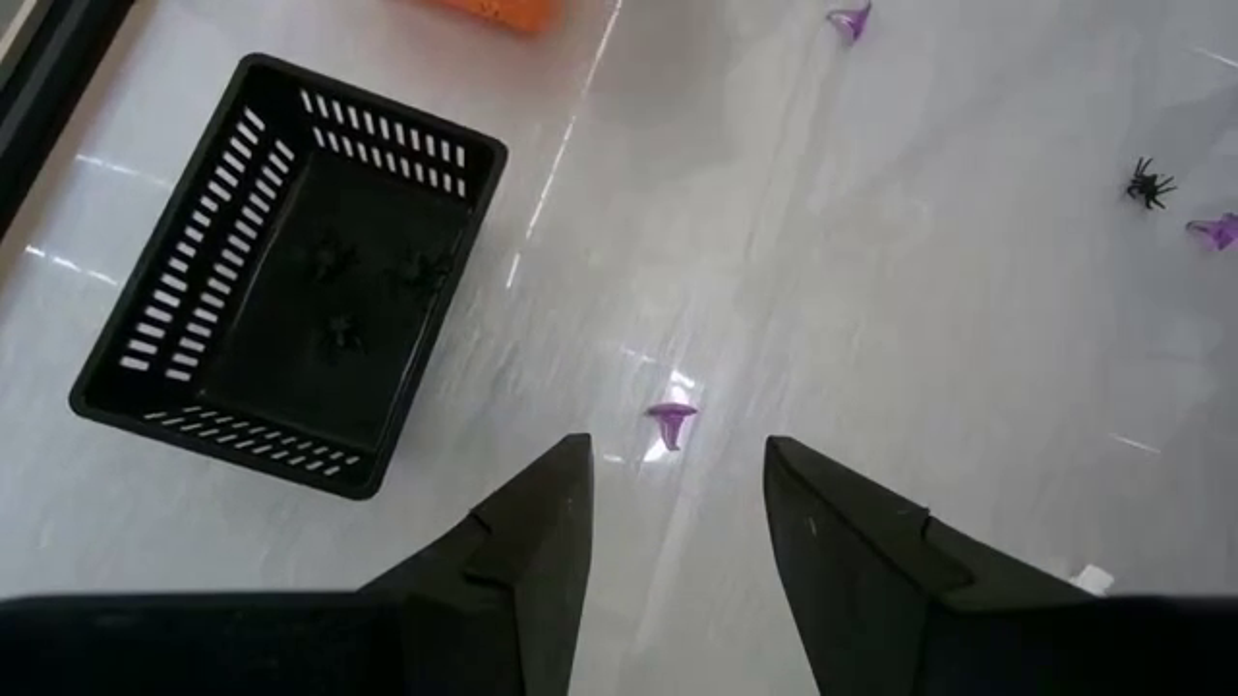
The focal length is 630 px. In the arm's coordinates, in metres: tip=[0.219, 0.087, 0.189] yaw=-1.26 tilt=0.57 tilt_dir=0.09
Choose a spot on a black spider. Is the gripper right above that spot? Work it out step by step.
Black spider: at (1151, 184)
Spot straight below the gripper: (592, 478)
Offset right in the picture ≈ 0.342 m
Offset up in the picture ≈ 0.174 m
Picture right, in the arm's axes = (cos(yaw), sin(yaw)) = (cos(-1.26), sin(-1.26)) = (0.306, -0.952)
Picture up, in the arm's axes = (-sin(yaw), cos(yaw)) = (0.952, 0.306)
Move = offset right × picture right + offset up × picture up = 0.342 × (0.306, -0.952) + 0.174 × (0.952, 0.306) = (0.270, -0.272) m
Goal = tip + move = (0.219, 0.087) + (0.270, -0.272) = (0.489, -0.185) m
Length of the move = √(0.270² + (-0.272)²) = 0.383 m
Lined up (within 0.02 m)? 0.383 ≥ 0.02, so no
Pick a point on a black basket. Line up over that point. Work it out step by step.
Black basket: at (293, 273)
Spot straight below the gripper: (592, 478)
Offset right in the picture ≈ -0.140 m
Offset up in the picture ≈ 0.093 m
Picture right, in the arm's axes = (cos(yaw), sin(yaw)) = (cos(-1.26), sin(-1.26)) = (0.306, -0.952)
Picture up, in the arm's axes = (-sin(yaw), cos(yaw)) = (0.952, 0.306)
Move = offset right × picture right + offset up × picture up = -0.140 × (0.306, -0.952) + 0.093 × (0.952, 0.306) = (0.046, 0.162) m
Goal = tip + move = (0.219, 0.087) + (0.046, 0.162) = (0.265, 0.249) m
Length of the move = √(0.046² + 0.162²) = 0.168 m
Lined up before the move (within 0.02 m)? 0.168 ≥ 0.02, so no
